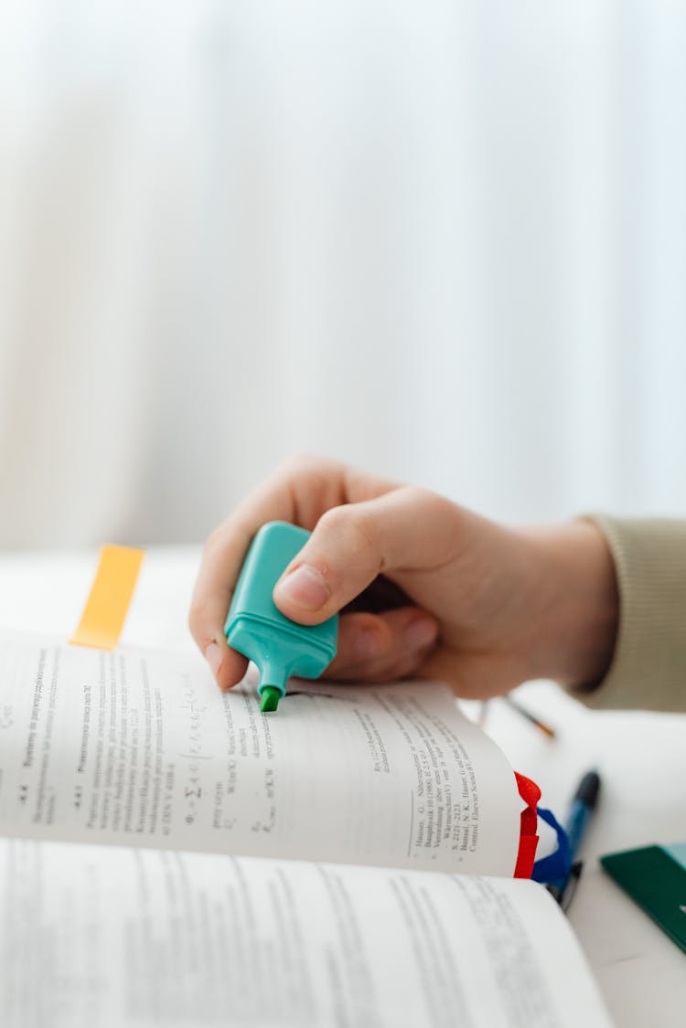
For the blue pen, the width is 0.009 meters.
